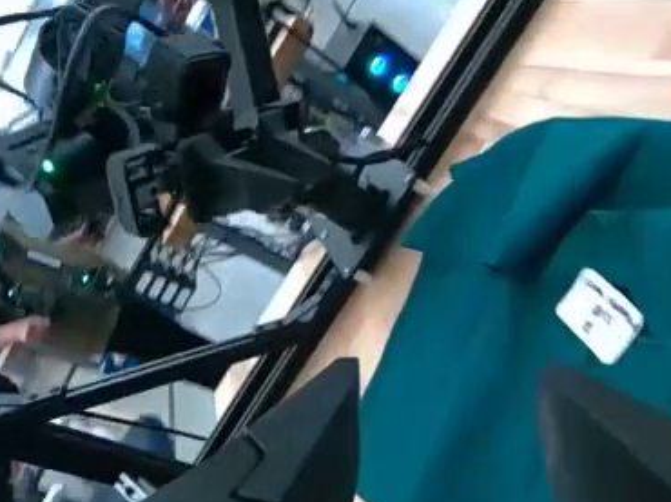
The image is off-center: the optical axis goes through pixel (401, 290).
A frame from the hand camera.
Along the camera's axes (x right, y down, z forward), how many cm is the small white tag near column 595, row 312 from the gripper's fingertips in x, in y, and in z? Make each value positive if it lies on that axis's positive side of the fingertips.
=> (10.4, -0.3, 23.2)
